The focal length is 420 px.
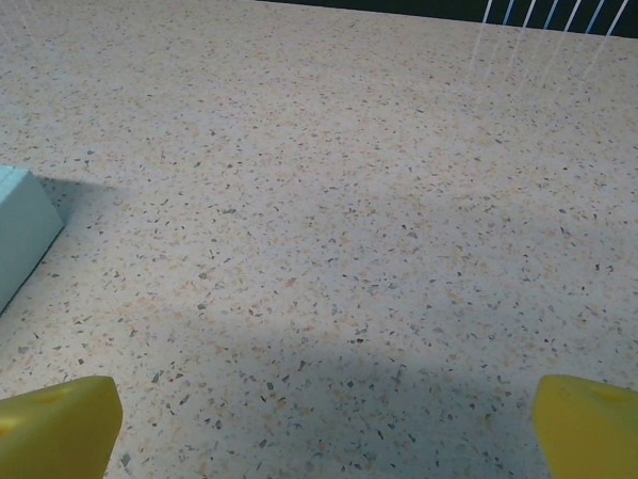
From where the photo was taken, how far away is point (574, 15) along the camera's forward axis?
14.68 inches

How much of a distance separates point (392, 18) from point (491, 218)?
258 mm

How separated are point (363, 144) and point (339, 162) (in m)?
0.02

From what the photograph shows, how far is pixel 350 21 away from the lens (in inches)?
15.36

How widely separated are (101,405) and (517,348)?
0.17m

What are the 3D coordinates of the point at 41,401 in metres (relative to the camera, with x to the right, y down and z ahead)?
(-0.052, 0.030, 0.077)

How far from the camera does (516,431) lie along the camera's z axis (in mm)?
161

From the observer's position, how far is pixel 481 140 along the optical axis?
0.911 feet

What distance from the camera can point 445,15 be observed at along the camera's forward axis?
1.299 ft

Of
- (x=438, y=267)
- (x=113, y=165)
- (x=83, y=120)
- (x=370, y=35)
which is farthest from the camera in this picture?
(x=370, y=35)

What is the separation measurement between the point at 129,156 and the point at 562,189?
10.55 inches

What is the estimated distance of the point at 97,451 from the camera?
0.09 metres

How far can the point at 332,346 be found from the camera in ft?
0.60

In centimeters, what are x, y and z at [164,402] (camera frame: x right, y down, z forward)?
(-6.2, 6.6, 16.7)

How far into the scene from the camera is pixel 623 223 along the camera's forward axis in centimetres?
23.2

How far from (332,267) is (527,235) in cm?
10.9

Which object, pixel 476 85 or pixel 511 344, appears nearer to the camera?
pixel 511 344

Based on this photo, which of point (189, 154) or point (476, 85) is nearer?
point (189, 154)

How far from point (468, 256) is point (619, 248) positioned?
0.08 m

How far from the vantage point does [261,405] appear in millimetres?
167

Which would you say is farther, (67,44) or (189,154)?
(67,44)

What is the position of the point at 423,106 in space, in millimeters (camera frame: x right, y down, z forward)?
(76, -97, 303)

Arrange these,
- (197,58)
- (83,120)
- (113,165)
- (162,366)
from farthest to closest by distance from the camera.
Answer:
(197,58) → (83,120) → (113,165) → (162,366)
